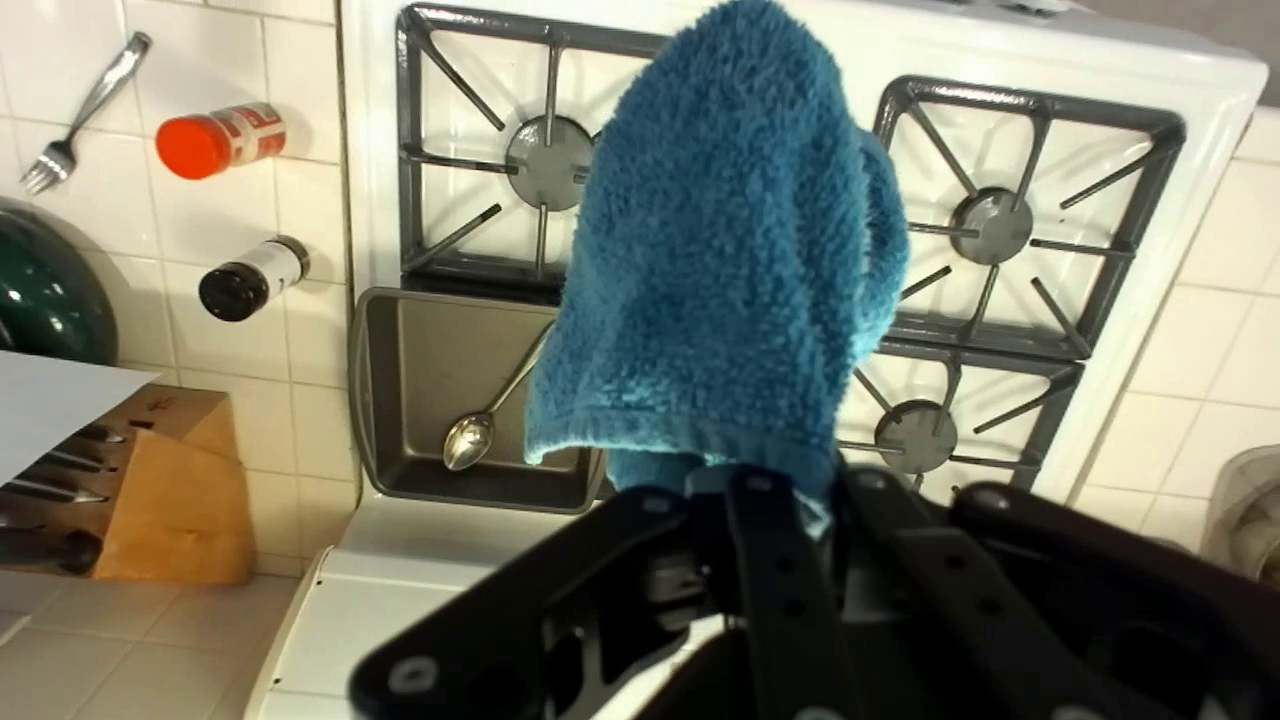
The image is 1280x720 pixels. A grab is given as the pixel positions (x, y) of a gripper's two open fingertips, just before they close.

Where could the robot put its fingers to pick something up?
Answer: [[187, 99], [230, 185]]

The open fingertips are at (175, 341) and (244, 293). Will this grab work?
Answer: No

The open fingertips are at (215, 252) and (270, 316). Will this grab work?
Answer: Yes

